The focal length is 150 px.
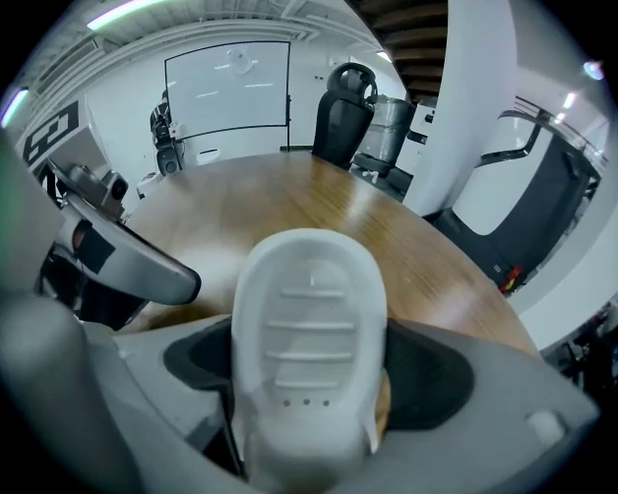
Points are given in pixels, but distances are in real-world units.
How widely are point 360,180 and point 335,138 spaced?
0.37 m

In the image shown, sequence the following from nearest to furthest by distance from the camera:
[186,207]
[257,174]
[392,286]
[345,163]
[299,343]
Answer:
[299,343] < [392,286] < [186,207] < [257,174] < [345,163]

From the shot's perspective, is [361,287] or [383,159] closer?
[361,287]

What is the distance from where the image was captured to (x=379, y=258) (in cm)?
18.0

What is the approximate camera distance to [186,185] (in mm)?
317

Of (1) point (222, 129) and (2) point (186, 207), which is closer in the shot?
(2) point (186, 207)

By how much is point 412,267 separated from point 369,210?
13.5 centimetres

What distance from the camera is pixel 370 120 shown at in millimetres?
669

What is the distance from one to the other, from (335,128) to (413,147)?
1.26 metres

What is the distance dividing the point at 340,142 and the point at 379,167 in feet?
4.47

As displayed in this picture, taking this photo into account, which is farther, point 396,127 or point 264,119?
point 396,127

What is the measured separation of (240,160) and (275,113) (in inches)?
50.41

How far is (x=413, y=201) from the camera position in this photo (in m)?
0.81

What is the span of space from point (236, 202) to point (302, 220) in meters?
0.14

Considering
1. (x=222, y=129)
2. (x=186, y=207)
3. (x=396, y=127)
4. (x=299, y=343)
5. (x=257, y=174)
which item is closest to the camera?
(x=299, y=343)

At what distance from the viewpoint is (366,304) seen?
0.213ft

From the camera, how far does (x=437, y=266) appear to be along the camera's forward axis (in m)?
0.17

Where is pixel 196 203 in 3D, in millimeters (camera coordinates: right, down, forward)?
(-226, -87, 250)

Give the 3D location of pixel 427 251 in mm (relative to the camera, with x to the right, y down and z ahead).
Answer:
(185, 7, 195)

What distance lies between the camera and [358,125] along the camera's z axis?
25.76 inches

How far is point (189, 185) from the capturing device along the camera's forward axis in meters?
0.31

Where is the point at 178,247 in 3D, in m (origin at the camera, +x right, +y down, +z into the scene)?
(-0.182, 0.001, 0.169)

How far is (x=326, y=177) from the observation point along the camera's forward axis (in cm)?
36.5
